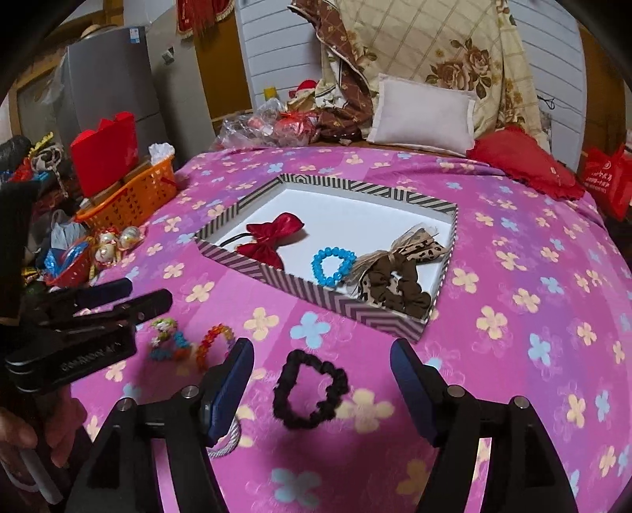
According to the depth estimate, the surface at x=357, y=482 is 13.1 cm from the camera.
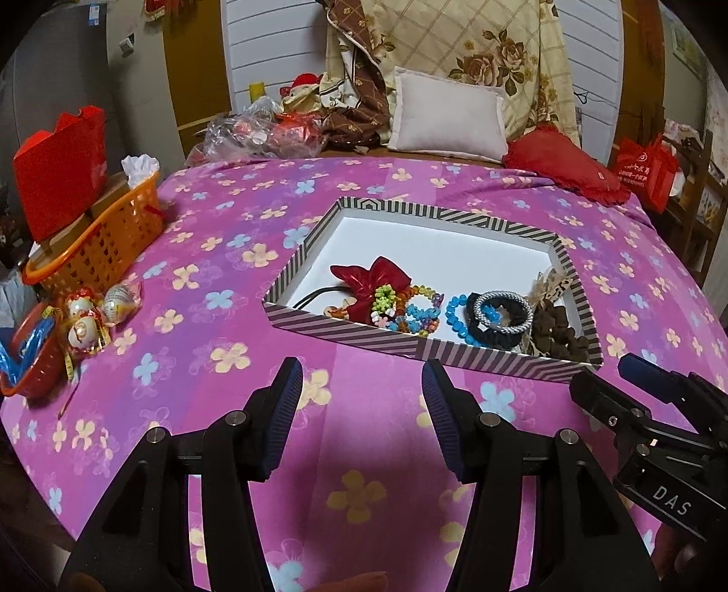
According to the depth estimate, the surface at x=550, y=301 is 25.9 cm from the camera.
